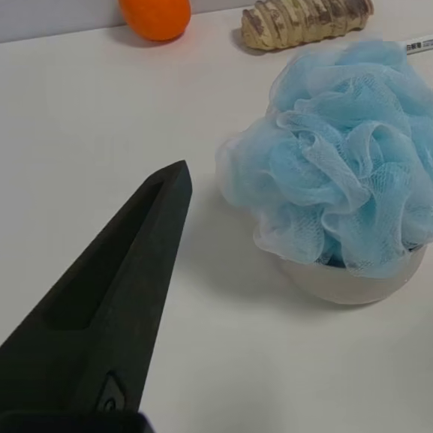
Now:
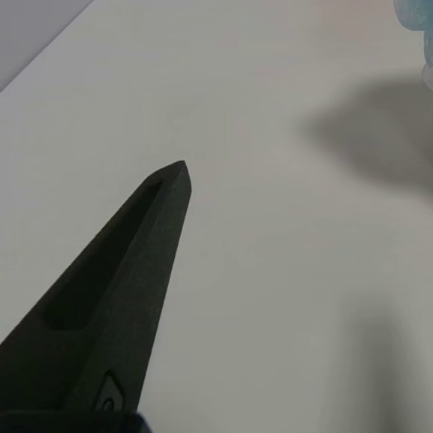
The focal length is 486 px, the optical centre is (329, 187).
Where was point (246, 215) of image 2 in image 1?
hidden
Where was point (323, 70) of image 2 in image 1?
hidden
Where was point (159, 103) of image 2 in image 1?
[7, 245]
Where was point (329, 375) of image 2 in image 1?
out of view
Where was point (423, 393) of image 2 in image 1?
out of view
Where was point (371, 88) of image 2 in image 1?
[214, 190]
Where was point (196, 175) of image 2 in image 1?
hidden
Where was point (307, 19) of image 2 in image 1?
[138, 109]
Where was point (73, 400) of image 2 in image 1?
on the gripper
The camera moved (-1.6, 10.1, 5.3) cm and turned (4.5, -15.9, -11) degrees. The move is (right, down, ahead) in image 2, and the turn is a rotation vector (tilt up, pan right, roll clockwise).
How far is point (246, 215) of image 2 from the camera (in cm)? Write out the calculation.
Same point in image 1: hidden, so can't triangulate
Estimated depth ~ 26.7 cm
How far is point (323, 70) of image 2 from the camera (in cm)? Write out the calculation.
Same point in image 1: hidden, so can't triangulate
Estimated depth ~ 38.4 cm
